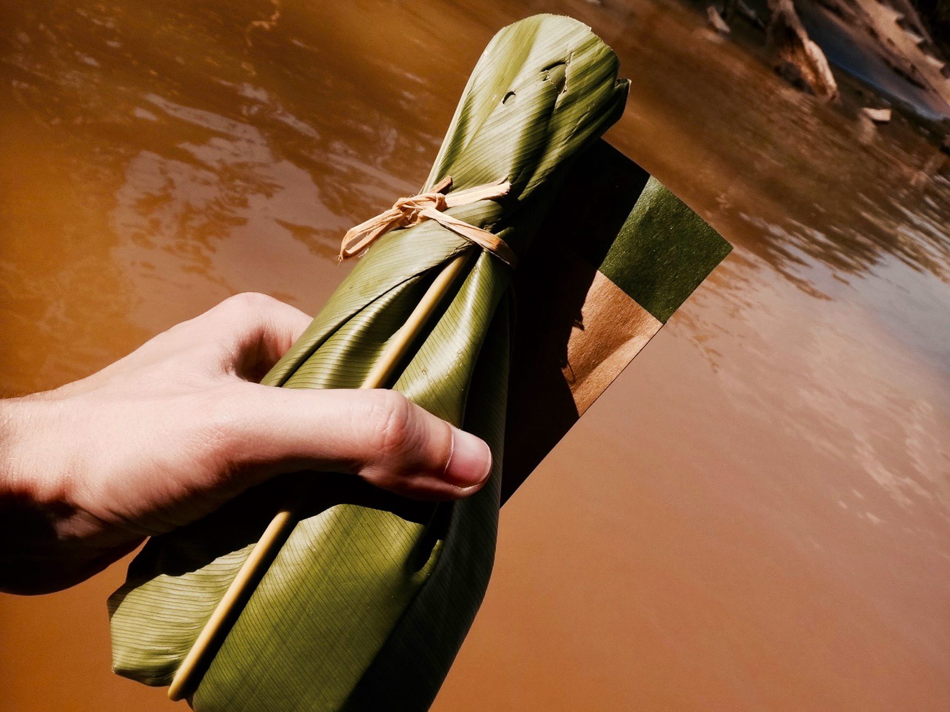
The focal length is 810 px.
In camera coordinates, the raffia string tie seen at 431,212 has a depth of 0.231 m.
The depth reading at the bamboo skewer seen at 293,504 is 0.210 m.
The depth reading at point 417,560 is 0.212 m.
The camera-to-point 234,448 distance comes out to 0.204 m.
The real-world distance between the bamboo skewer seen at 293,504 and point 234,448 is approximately 0.022 m.
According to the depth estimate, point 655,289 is 0.240 m from the camera.
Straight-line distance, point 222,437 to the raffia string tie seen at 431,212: 0.085 m.
